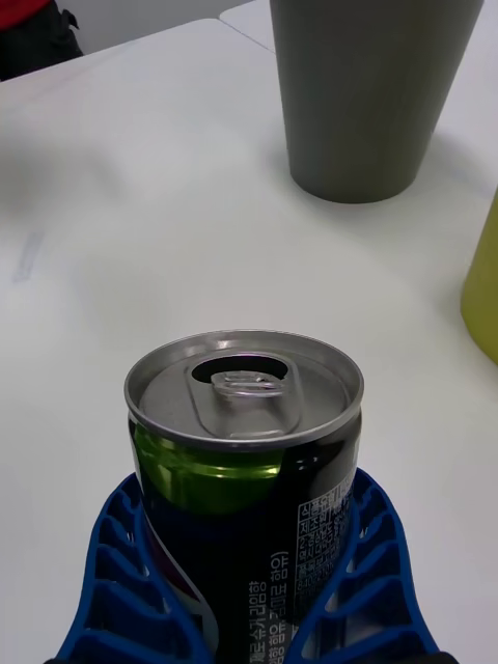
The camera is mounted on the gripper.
I'm checking: point (421, 492) further than 600 mm from the camera? no
what's the gap in depth from point (53, 582) to point (340, 145) 149 mm
Could you tell me how far apart point (130, 261) and point (424, 62) really are? 321 mm
Looking at this photo, what's the depth of point (360, 58)? 326 mm
Please tell me whether point (130, 261) or point (429, 495) is farther from the camera. point (130, 261)
Does point (424, 62) sit beyond the 700 mm mark from the camera? no
